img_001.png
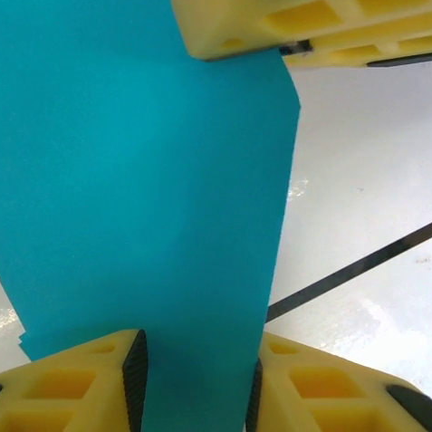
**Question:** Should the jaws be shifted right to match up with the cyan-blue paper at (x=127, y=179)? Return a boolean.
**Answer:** false

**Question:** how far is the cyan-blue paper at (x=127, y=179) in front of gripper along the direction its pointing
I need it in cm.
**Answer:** 2.9

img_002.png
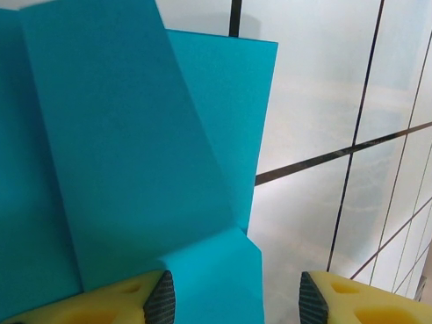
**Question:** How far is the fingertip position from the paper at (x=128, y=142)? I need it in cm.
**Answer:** 4.9

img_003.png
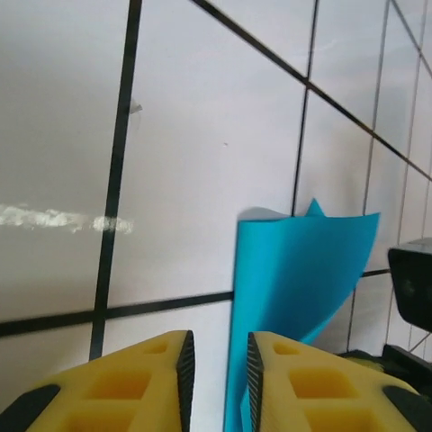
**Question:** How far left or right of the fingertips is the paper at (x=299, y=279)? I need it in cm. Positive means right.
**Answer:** 4.0

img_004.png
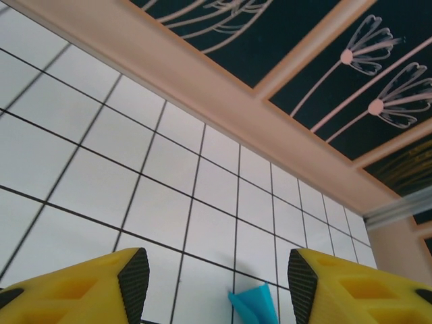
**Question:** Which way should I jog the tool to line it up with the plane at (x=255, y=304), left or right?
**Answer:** right

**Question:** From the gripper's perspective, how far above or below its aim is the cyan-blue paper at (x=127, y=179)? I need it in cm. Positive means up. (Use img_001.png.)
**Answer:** 3.6

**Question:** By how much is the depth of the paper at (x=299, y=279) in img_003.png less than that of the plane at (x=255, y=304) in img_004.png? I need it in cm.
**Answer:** 23.0

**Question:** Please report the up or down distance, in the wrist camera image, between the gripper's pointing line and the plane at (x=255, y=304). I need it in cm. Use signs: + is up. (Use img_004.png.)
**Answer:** -30.3

